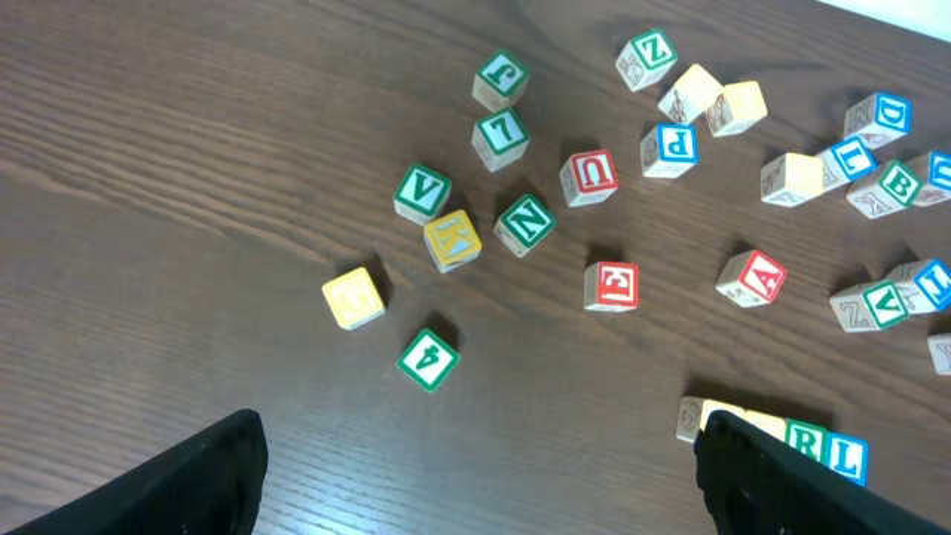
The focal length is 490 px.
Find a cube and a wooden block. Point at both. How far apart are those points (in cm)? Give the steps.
Cube: at (351, 296), depth ≈ 30.8 cm
Wooden block: at (500, 134), depth ≈ 34.0 cm
Gap across the image ≈ 14.8 cm
Depth gap = 34.0 − 30.8 = 3.2 cm
Straight-line distance = √(gap across the image² + depth gap²) = √(14.8² + 3.2²) = 15.1 cm
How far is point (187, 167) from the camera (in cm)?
34.2
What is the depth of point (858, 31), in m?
0.431
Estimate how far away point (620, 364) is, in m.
0.349
